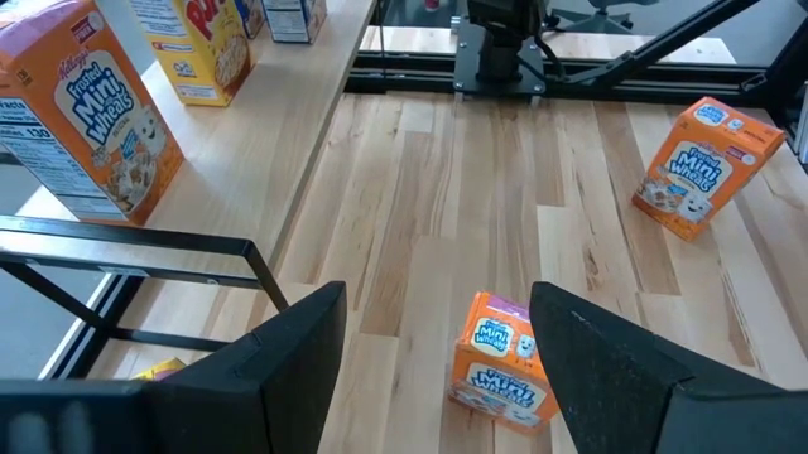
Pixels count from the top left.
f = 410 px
Input: With x increasing rightward, is the step dx from the orange cereal box near (85, 133) to the image centre positive?
Output: Yes
Input: Measuring sideways from the yellow cereal box near (192, 27), which edge of the frame, left or right, could a ruler reach only in the longest distance?
Output: Right
